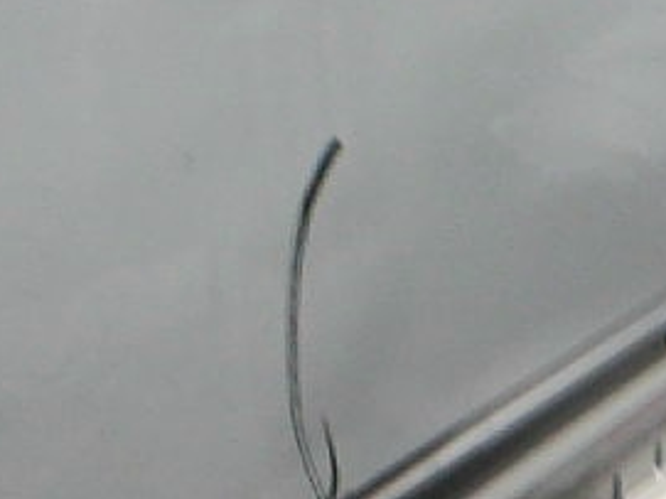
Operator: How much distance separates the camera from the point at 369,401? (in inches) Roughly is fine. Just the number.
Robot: 18
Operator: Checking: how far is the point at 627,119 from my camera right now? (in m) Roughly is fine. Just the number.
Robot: 0.53
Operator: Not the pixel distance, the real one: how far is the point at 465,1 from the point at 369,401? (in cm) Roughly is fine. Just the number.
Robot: 15
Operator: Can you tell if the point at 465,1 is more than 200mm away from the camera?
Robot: yes
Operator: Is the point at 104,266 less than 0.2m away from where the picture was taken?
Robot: no
